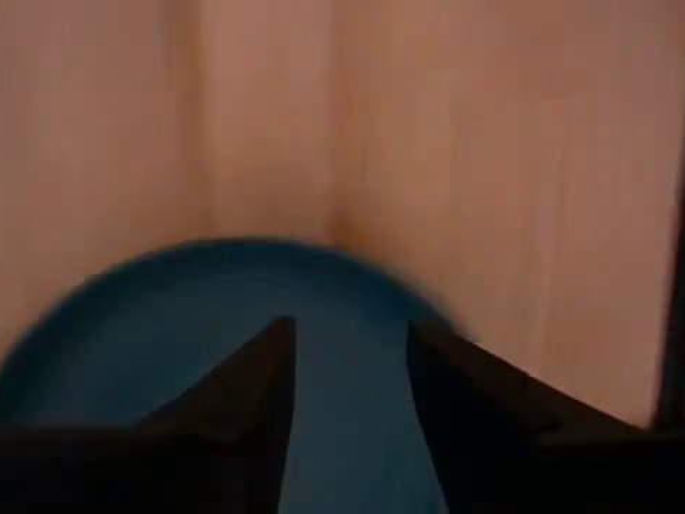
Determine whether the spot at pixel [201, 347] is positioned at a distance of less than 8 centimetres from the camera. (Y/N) N
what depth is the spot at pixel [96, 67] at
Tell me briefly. The range from the camera to the spot at pixel [96, 67] is 15.8 centimetres.
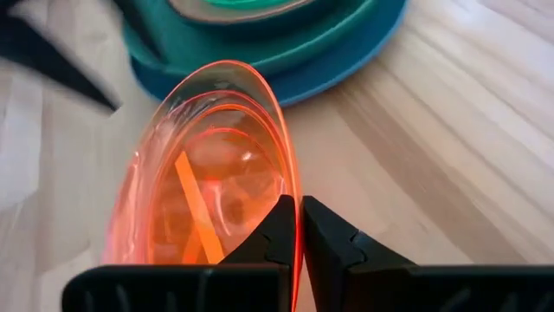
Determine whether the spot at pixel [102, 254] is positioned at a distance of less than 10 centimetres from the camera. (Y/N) N
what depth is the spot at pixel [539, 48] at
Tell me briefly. The range from the camera to the spot at pixel [539, 48] is 18.9 centimetres.
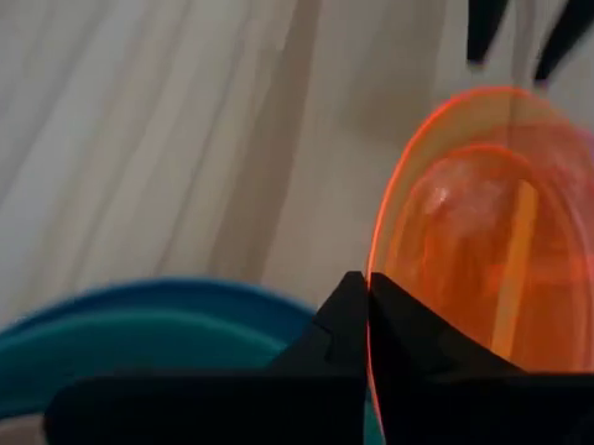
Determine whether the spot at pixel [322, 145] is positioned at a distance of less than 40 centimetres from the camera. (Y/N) Y
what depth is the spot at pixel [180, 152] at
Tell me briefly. The range from the camera to the spot at pixel [180, 152] is 22.0 centimetres.
